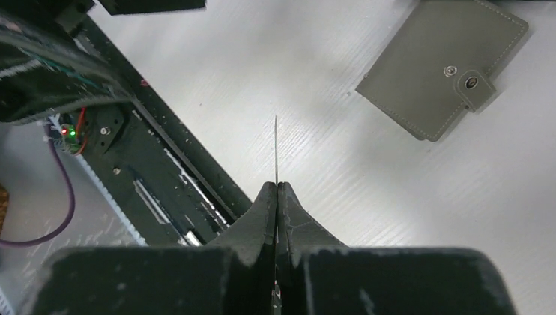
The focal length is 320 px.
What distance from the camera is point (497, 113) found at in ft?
0.81

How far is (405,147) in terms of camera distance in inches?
10.95

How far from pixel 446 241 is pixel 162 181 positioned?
1.030ft

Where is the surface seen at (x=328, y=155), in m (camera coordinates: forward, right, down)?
(0.308, 0.048, -0.002)

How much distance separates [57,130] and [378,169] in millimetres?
447

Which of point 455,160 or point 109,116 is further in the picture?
point 109,116

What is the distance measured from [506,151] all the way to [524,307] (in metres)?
0.12

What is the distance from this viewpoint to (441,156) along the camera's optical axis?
267mm

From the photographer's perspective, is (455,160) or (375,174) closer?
(455,160)

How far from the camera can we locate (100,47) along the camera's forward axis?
0.42 meters

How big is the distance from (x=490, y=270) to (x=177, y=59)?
38.7 centimetres

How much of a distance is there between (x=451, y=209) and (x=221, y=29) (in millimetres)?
283

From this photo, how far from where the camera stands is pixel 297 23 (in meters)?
0.31

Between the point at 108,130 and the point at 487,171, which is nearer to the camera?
the point at 487,171

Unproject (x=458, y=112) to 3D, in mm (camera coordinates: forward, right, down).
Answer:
(246, 138, -34)

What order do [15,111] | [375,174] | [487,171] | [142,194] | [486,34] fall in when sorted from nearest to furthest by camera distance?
[15,111] → [486,34] → [487,171] → [375,174] → [142,194]

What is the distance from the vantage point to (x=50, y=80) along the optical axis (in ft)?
0.44

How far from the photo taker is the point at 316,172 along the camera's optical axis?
1.035 ft

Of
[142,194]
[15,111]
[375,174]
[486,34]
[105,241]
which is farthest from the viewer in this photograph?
[105,241]

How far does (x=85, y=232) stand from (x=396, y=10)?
486 millimetres

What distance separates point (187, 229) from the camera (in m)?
0.39

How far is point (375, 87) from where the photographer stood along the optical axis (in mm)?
267

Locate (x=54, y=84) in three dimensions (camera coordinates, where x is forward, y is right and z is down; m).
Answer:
(0.136, -0.095, -0.031)
